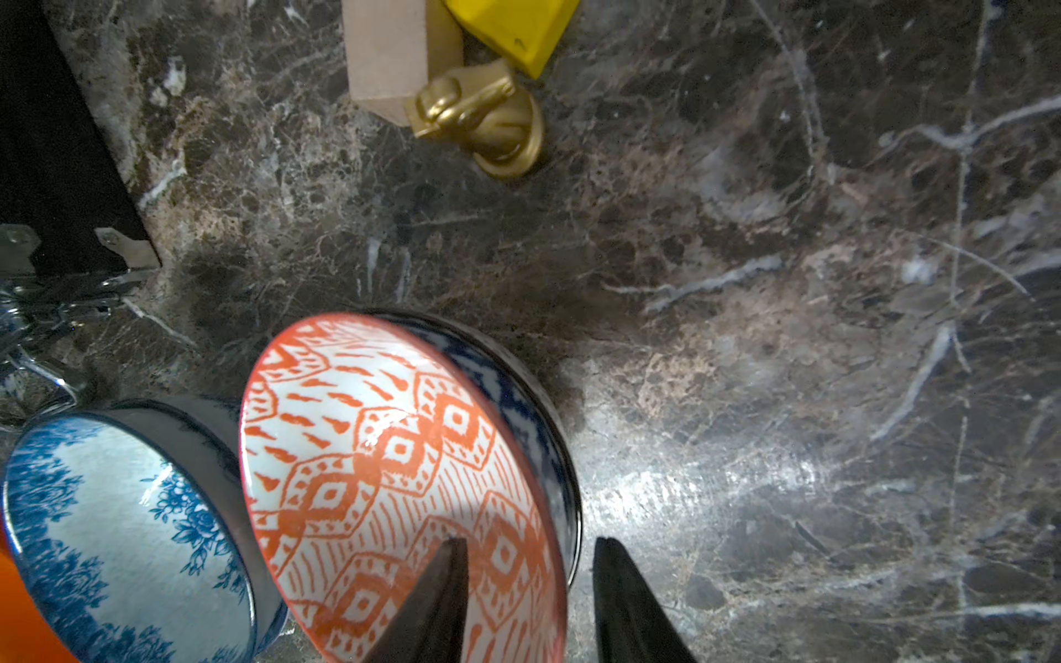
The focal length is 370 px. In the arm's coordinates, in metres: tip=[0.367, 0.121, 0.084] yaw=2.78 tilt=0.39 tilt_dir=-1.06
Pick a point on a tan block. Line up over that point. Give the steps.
Tan block: pixel (387, 51)
Going straight down, the gripper lands at: (578, 429)
Gap right in the image: about -0.060 m
Gap up in the image: about 0.129 m
Image right, in the arm's axes = (cos(yaw), sin(yaw)) = (cos(2.78), sin(2.78)) = (-0.935, 0.354)
Image up, in the arm's axes = (-sin(yaw), cos(yaw)) = (-0.354, -0.935)
Move = gap right * image right + gap up * image up = -0.060 * (-0.935, 0.354) + 0.129 * (-0.354, -0.935) = (0.010, -0.142) m
Target = tip + move = (0.367, 0.121) + (0.010, -0.142) = (0.377, -0.021) m
Length of the move = sqrt(0.010^2 + (-0.142)^2) = 0.142 m
Already lined up (within 0.02 m)? 0.142 >= 0.02, so no
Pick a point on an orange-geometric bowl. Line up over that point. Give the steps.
Orange-geometric bowl: pixel (389, 458)
Going straight down, the gripper lands at: (578, 429)
Gap right in the image: about -0.061 m
Gap up in the image: about 0.000 m
Image right, in the arm's axes = (cos(yaw), sin(yaw)) = (cos(2.78), sin(2.78)) = (-0.935, 0.354)
Image up, in the arm's axes = (-sin(yaw), cos(yaw)) = (-0.354, -0.935)
Move = gap right * image right + gap up * image up = -0.061 * (-0.935, 0.354) + 0.000 * (-0.354, -0.935) = (0.057, -0.022) m
Target = tip + move = (0.367, 0.121) + (0.057, -0.022) = (0.424, 0.099) m
Length of the move = sqrt(0.057^2 + (-0.022)^2) = 0.061 m
Already lined up (within 0.02 m)? 0.061 >= 0.02, so no
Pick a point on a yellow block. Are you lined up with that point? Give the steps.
Yellow block: pixel (511, 25)
Going straight down, the gripper lands at: (578, 429)
Gap right in the image: about -0.024 m
Gap up in the image: about 0.139 m
Image right, in the arm's axes = (cos(yaw), sin(yaw)) = (cos(2.78), sin(2.78)) = (-0.935, 0.354)
Image up, in the arm's axes = (-sin(yaw), cos(yaw)) = (-0.354, -0.935)
Move = gap right * image right + gap up * image up = -0.024 * (-0.935, 0.354) + 0.139 * (-0.354, -0.935) = (-0.027, -0.138) m
Target = tip + move = (0.367, 0.121) + (-0.027, -0.138) = (0.340, -0.017) m
Length of the move = sqrt((-0.027)^2 + (-0.138)^2) = 0.141 m
Lined up (within 0.02 m)? 0.141 >= 0.02, so no
